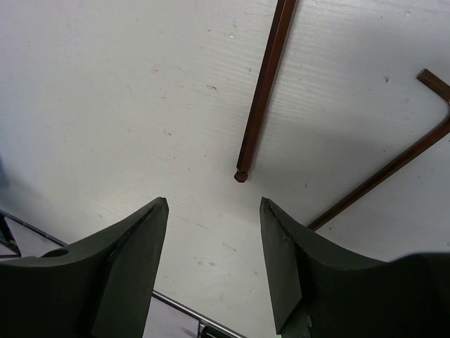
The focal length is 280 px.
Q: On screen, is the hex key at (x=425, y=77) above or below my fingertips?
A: Above
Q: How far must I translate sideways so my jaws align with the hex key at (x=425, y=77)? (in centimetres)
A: 11.1 cm right
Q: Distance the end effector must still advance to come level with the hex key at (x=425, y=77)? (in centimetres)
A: About 4.9 cm
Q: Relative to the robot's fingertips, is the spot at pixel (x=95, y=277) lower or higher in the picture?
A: Lower
